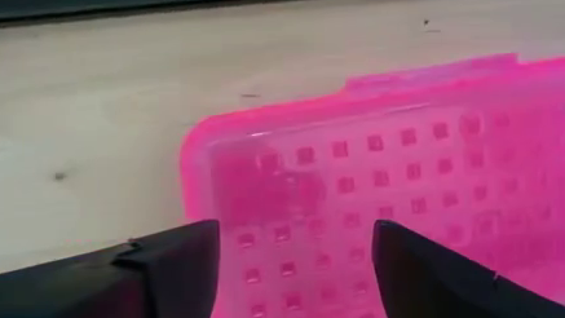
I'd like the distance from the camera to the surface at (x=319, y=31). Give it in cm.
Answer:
20.3 cm
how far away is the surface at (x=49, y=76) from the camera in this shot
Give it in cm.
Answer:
17.6 cm
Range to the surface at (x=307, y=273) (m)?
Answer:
0.201 m
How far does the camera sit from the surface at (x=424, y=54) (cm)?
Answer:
21.5 cm
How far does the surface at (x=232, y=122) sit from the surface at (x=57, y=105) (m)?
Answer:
0.078 m
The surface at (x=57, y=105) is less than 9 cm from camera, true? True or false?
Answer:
False
